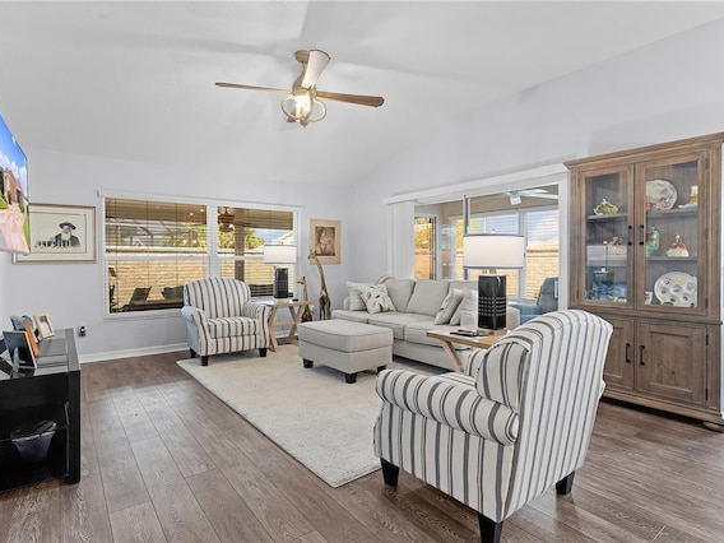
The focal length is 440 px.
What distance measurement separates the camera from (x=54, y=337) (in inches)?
125

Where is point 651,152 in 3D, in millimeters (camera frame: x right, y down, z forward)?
(2099, -863, 3187)

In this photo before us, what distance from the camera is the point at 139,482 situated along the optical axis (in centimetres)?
223

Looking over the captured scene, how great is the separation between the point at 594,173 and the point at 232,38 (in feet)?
10.1

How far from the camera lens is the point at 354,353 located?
3963mm

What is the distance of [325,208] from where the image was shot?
692cm

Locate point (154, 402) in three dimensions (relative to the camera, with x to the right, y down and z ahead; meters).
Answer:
(-1.66, 1.04, 3.49)

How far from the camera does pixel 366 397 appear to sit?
3575 mm

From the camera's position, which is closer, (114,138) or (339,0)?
(339,0)

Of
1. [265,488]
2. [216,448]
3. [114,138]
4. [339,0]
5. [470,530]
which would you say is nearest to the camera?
[470,530]

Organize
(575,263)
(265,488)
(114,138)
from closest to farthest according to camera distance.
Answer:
(265,488), (575,263), (114,138)

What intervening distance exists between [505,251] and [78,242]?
180 inches

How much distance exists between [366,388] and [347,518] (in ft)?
6.28

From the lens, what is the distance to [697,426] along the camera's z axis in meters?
2.99

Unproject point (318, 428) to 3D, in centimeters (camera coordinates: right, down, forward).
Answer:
(-29, 105, 291)

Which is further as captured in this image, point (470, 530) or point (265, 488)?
point (265, 488)

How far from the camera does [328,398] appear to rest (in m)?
3.54

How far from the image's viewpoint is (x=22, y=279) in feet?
15.0

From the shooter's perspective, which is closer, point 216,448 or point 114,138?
point 216,448

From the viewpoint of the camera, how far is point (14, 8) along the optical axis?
2899mm

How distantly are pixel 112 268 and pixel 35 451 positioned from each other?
10.9 feet

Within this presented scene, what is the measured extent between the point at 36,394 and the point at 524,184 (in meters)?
4.45

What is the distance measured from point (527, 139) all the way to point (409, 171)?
1797mm
